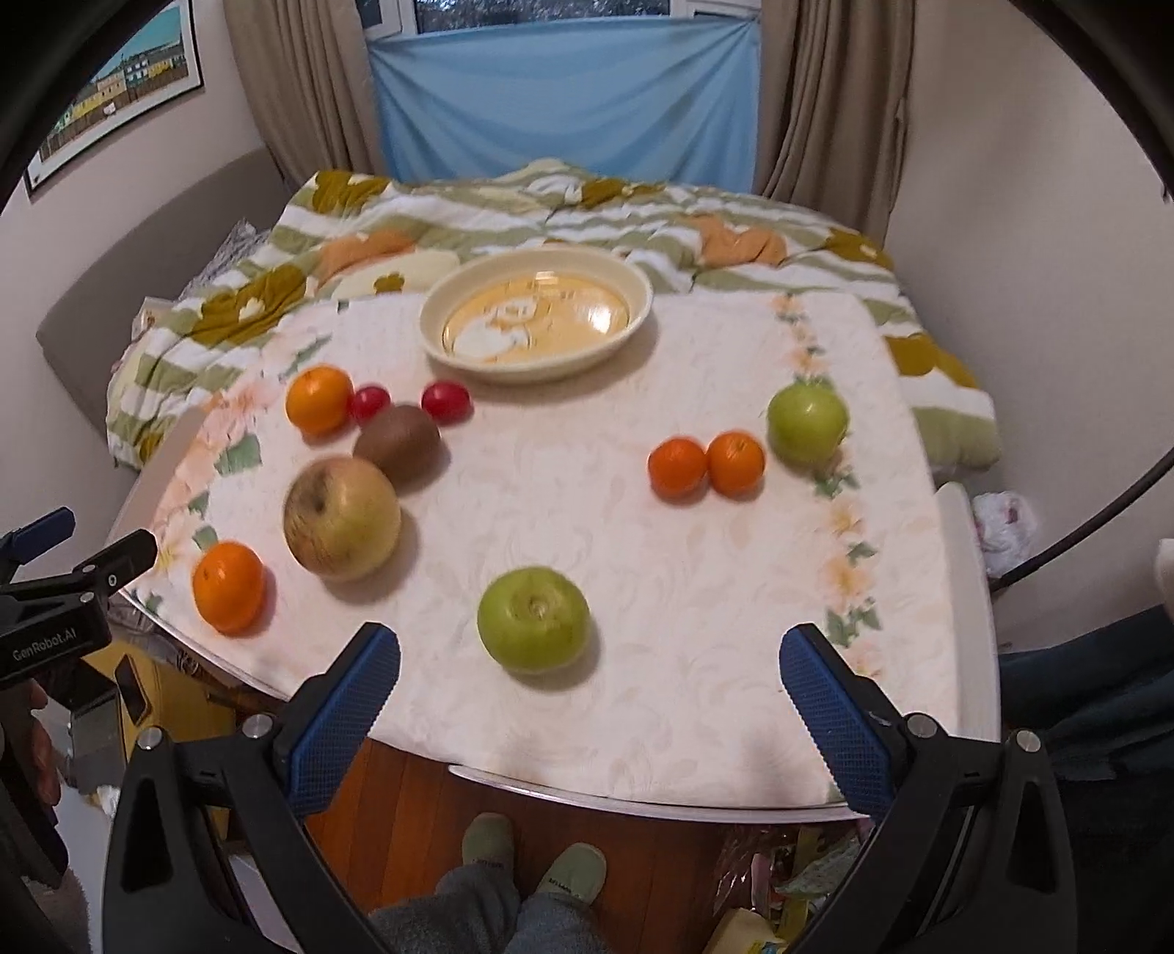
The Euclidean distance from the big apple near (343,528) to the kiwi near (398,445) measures 7 cm.
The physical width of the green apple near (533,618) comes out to 5 cm.
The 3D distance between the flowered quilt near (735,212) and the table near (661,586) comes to 110 cm.
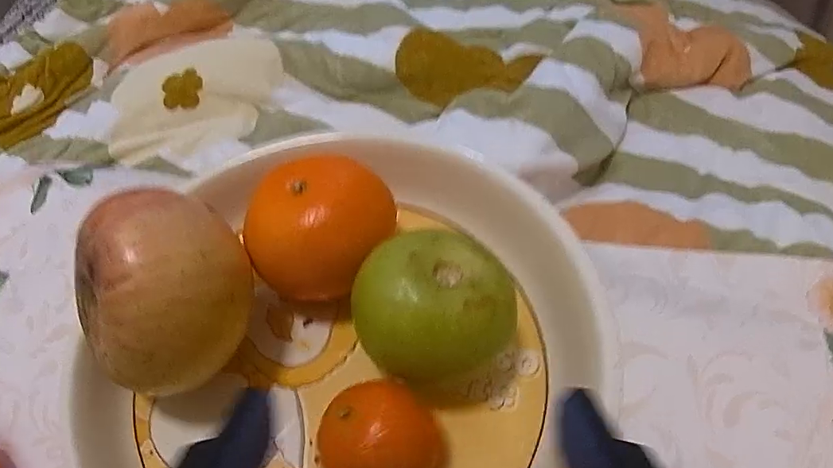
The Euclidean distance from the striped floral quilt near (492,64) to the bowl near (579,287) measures 45 cm.
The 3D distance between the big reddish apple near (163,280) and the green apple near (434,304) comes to 8 cm.
